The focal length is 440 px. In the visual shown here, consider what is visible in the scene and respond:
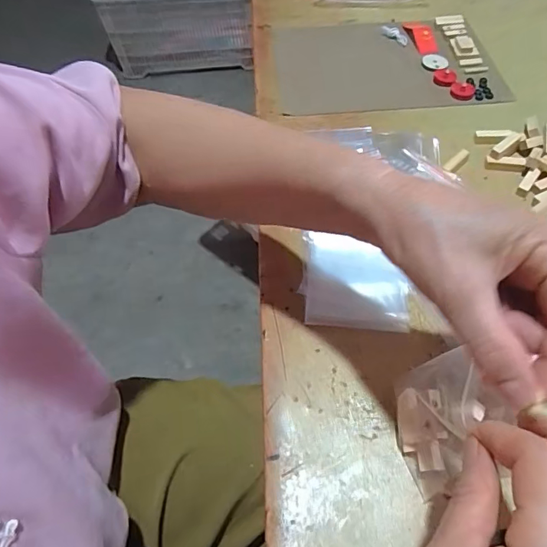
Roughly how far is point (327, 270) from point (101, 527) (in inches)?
9.66

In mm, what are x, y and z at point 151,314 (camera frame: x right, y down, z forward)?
(-359, 121, 1420)

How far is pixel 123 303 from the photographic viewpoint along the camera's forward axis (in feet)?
4.75

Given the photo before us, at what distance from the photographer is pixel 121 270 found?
1472mm

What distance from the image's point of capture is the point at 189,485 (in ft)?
1.43

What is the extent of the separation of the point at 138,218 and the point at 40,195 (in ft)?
4.10

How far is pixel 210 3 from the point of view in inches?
70.94

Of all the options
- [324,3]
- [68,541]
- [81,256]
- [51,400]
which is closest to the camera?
[68,541]

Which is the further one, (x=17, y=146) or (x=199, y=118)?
(x=199, y=118)

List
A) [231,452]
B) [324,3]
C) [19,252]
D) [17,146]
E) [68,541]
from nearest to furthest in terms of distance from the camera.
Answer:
[17,146] < [19,252] < [68,541] < [231,452] < [324,3]

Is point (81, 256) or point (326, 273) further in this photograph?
point (81, 256)

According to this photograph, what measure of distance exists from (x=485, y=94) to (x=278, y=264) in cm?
35.6

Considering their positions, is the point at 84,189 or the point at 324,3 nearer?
the point at 84,189

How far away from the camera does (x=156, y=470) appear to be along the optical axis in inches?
17.46

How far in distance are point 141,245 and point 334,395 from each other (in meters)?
1.24

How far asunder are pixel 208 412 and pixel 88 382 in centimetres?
13.1

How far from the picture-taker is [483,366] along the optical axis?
18.6 cm

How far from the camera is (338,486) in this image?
29.2cm

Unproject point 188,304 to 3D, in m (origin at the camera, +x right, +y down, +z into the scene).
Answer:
(-0.250, 0.092, 1.408)

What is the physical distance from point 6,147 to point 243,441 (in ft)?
1.03

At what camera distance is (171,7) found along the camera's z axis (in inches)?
71.45

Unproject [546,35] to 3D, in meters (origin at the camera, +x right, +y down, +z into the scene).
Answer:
(0.402, -0.351, 0.586)

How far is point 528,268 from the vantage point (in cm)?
19.1
